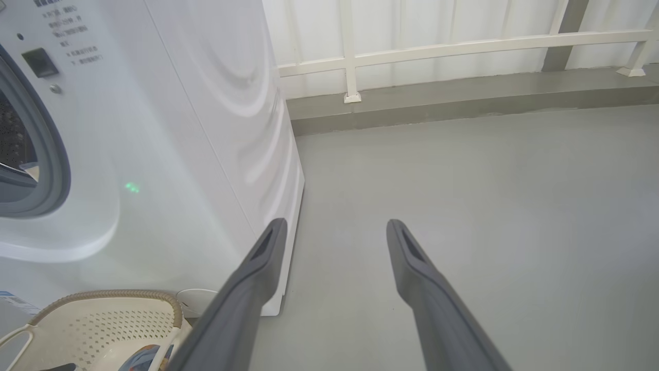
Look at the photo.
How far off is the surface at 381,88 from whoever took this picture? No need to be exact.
1.18m
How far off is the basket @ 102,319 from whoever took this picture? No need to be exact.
0.46m
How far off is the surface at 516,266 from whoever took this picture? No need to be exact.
0.51m
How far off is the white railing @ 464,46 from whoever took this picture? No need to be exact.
0.98m
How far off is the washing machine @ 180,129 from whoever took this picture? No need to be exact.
0.25m
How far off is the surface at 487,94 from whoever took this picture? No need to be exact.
1.00m
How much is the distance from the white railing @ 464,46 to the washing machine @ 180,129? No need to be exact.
1.15m
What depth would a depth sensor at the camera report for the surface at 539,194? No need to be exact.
0.65m
